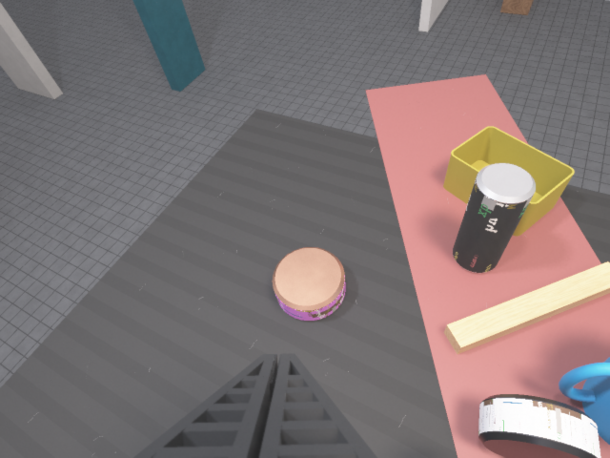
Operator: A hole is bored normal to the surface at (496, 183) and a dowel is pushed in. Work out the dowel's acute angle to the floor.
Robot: ~90 degrees
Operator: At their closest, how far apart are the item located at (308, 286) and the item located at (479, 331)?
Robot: ~12 centimetres
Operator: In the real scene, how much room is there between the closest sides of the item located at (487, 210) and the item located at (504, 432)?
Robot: ~15 centimetres
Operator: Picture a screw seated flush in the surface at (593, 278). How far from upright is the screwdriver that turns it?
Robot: ~0 degrees
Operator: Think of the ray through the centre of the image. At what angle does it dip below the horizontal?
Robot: ~52 degrees
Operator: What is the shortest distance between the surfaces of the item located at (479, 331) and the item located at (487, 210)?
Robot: ~4 centimetres
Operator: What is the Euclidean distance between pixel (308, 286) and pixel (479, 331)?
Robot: ~19 centimetres
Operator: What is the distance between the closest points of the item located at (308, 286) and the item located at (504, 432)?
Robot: ~17 centimetres
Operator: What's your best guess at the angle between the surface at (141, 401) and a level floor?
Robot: ~0 degrees
